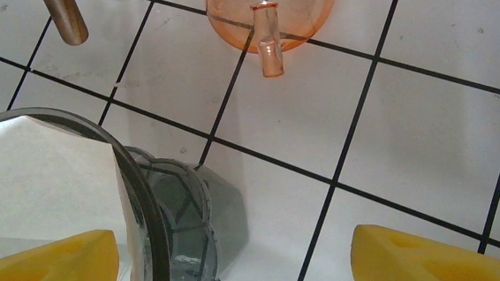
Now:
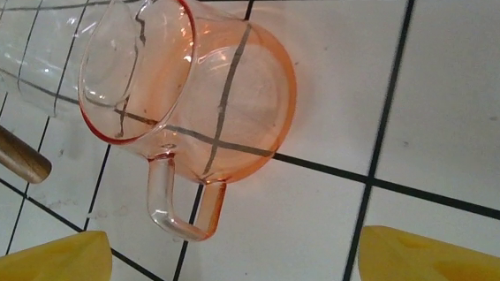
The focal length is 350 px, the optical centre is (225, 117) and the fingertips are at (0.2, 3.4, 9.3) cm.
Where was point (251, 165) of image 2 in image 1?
[288, 44]
